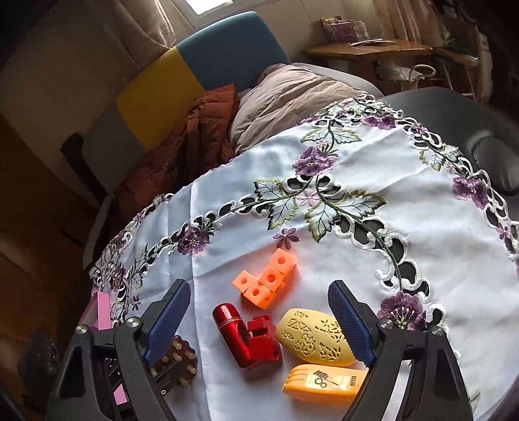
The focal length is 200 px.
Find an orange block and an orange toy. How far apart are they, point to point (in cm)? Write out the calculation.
Orange block: pixel (271, 278), depth ≈ 18.7 cm
Orange toy: pixel (258, 291), depth ≈ 18.6 cm
Gap in the image plane ≈ 1.8 cm
Depth gap = 18.7 - 18.6 = 0.1 cm
Total distance = √(gap in the image plane² + depth gap²) = √(1.8² + 0.1²) = 1.8 cm
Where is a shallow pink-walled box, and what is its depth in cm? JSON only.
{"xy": [101, 313], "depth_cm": 26.6}
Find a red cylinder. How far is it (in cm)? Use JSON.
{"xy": [227, 319], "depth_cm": 17.5}
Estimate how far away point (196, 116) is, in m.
0.52
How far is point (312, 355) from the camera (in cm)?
12.4
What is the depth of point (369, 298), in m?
0.15
